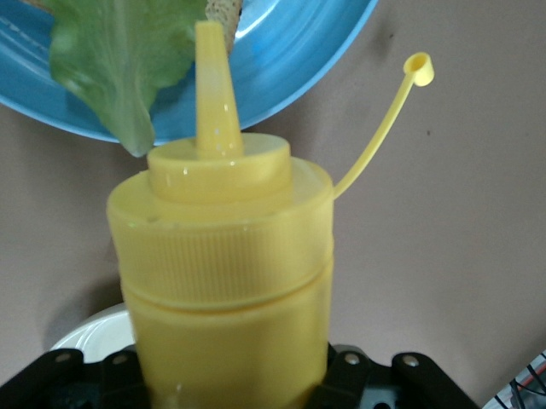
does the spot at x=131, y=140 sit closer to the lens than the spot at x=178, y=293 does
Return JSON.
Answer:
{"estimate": false}
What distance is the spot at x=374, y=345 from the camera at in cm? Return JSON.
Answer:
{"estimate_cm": 31.9}
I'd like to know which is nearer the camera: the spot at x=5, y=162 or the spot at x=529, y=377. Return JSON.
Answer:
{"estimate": "spot at x=5, y=162"}
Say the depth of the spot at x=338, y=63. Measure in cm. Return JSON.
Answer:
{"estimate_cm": 16.9}
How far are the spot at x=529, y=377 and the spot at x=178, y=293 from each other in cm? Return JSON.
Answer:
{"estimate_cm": 52.1}
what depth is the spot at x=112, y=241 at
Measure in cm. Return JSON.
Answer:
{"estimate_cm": 20.4}
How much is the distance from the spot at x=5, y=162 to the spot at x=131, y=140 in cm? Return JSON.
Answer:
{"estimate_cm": 9.8}
